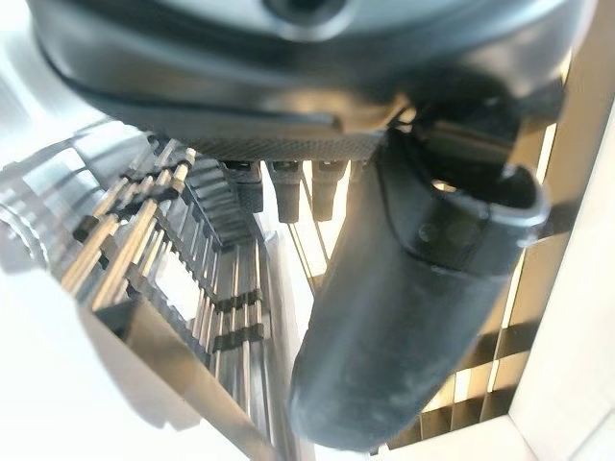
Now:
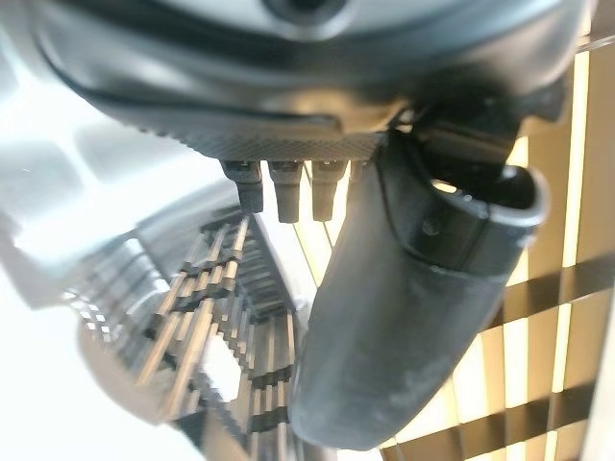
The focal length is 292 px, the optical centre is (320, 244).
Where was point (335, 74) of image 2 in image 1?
on the gripper
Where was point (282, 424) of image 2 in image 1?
[247, 343]
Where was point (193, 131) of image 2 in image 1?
on the gripper
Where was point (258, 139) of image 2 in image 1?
on the gripper
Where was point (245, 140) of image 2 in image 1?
on the gripper
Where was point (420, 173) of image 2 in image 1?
on the gripper
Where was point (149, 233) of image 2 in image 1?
[89, 144]
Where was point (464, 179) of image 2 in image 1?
on the gripper
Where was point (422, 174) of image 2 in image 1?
on the gripper
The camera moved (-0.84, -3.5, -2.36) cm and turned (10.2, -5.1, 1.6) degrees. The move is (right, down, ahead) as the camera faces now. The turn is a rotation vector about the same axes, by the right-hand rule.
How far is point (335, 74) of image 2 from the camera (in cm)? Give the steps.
Match in image 1: it moves with the camera, so can't triangulate
Estimated depth ≈ 4.9 cm
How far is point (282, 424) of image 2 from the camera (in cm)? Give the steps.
Match in image 1: (247, 343)
Lens distortion: small
Corrected for the turn = (247, 343) rotated by (-10.2, 5.1, -1.6) degrees = (273, 405)
Shift in y = 405 − 424 = -19 px
Pixels from centre = 405 − 244 = 161 px
Depth = (focal length × move down − pixels from centre × move ahead) ÷ shift = (292 × (-3.5) − 161 × (-2.36)) ÷ (-19) = (-1022 − (-379.96)) ÷ (-19) = -642.04 ÷ (-19) = 33.8 cm
